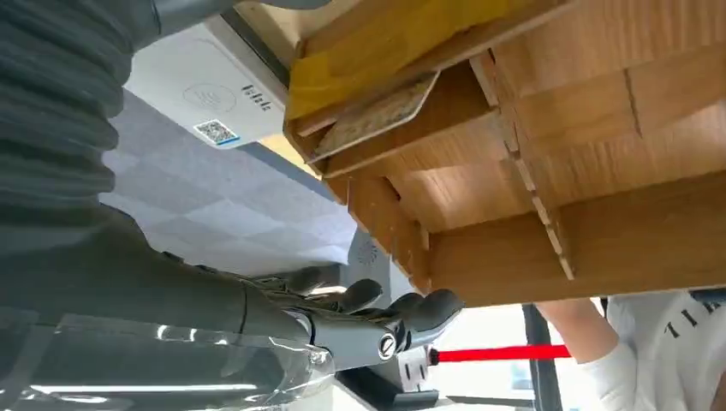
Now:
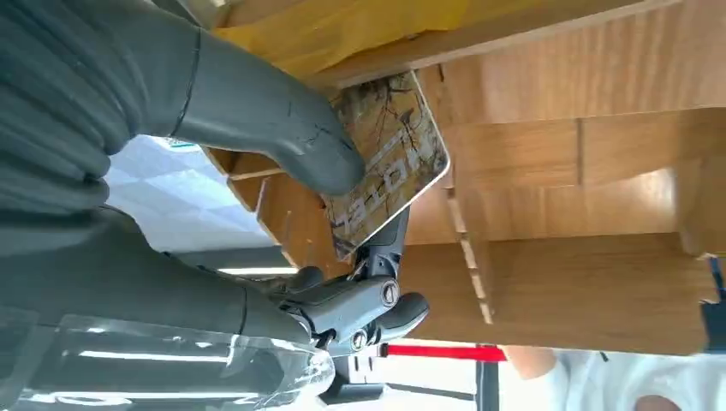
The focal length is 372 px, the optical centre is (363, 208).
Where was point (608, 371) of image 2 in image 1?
[685, 350]
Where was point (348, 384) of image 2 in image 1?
[401, 393]
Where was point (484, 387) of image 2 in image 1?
[545, 391]
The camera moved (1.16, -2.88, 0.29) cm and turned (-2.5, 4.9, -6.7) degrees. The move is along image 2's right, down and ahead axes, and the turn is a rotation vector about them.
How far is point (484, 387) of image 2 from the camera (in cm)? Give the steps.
In image 1: (545, 391)
Lens distortion: small
With the camera's turn undone = (545, 391) rotated by (2.5, -4.9, 6.7) degrees = (484, 382)
Disparity in y = 382 - 387 = -5 px, too small to triangulate
Estimated depth ≈ 298.1 cm
